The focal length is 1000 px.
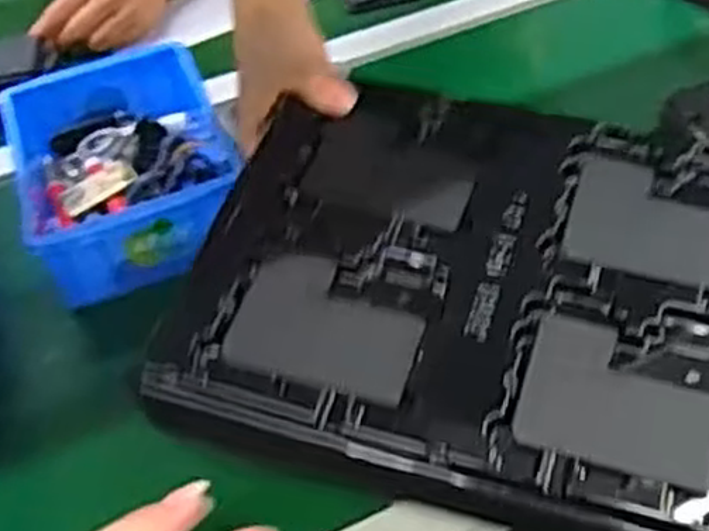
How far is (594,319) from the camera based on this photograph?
467 millimetres

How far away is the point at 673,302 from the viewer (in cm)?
46.4

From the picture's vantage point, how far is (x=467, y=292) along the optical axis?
18.78 inches

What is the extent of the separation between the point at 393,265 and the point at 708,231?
0.518ft

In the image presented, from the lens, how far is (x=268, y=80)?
58.8 cm

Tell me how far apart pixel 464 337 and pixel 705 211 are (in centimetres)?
14.5

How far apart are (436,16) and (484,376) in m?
0.48

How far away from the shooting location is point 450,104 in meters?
0.56

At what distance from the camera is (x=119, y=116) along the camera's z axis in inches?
29.55

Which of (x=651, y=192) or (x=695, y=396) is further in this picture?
(x=651, y=192)

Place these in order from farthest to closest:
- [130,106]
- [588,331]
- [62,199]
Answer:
[130,106] → [62,199] → [588,331]

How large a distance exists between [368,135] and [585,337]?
166 mm

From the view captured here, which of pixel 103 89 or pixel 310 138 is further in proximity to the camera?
pixel 103 89

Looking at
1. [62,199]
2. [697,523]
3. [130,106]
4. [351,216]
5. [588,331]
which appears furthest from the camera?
[130,106]

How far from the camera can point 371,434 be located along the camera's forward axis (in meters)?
0.44

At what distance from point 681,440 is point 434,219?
6.36 inches

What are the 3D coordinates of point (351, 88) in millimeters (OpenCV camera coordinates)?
(-1, -99, 554)

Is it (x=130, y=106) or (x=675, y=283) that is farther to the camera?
(x=130, y=106)

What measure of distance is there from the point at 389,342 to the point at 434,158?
0.375 feet

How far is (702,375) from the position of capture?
0.45 meters

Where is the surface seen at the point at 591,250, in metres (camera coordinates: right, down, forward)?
(0.117, -0.008, 0.485)

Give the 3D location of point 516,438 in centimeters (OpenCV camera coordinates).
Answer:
(7.2, 7.6, 43.7)

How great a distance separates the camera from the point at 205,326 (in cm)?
47.8
